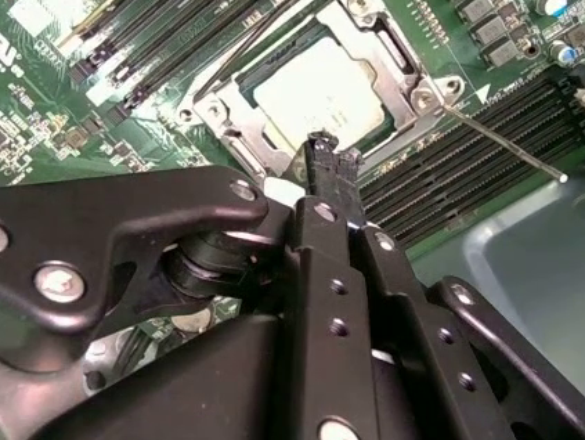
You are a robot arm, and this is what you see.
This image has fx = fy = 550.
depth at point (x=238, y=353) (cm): 8.2
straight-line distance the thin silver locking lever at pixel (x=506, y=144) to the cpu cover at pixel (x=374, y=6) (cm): 8.1
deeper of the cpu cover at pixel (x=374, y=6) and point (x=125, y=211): cpu cover at pixel (x=374, y=6)
